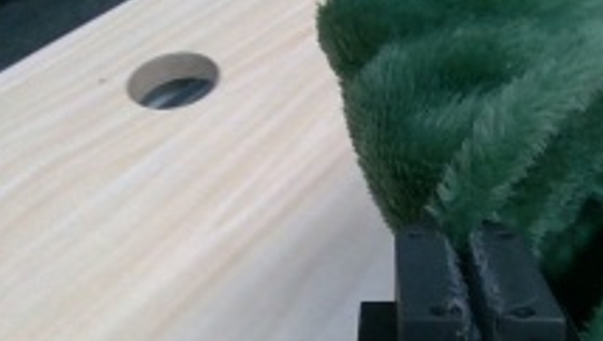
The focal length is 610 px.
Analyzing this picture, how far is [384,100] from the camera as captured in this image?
0.138 m

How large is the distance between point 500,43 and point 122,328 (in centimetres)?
18.9

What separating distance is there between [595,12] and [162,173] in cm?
22.5

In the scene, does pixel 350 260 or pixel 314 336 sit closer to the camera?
pixel 314 336

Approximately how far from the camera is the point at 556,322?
0.071 m

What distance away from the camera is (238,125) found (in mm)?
329

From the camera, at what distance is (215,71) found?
370mm

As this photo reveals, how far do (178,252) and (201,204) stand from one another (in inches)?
1.09

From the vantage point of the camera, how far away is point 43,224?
29.6 centimetres

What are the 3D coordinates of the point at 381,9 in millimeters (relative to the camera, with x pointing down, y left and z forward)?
(-37, -19, 144)

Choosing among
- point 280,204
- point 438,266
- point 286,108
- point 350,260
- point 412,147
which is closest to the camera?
point 438,266

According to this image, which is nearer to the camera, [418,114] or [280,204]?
[418,114]

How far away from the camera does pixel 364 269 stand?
256mm

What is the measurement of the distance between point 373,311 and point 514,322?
0.95 inches

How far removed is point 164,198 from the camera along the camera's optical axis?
0.298 meters

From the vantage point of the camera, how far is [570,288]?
0.532 feet

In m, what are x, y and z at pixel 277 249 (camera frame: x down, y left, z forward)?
(0.034, 0.010, 0.269)

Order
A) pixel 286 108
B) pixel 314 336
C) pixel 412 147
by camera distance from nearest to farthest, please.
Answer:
pixel 412 147
pixel 314 336
pixel 286 108

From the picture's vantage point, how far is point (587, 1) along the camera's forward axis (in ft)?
0.434

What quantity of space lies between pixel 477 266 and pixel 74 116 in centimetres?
29.9

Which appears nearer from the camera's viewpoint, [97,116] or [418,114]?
[418,114]

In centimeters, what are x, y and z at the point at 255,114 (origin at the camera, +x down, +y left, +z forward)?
(-2.9, 2.3, 33.4)

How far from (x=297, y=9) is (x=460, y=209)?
313mm
